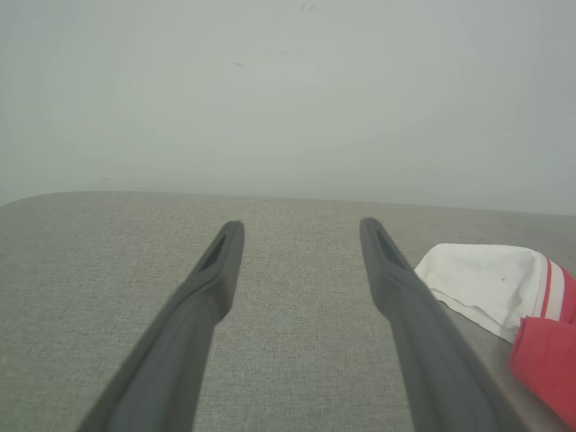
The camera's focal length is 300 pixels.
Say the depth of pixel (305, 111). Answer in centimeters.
52.0 cm
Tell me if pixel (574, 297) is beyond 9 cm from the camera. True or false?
True
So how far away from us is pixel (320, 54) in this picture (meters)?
0.470 m
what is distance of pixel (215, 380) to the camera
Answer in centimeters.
20.3 cm
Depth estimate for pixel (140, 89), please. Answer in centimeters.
50.9 cm
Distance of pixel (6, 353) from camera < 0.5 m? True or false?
True
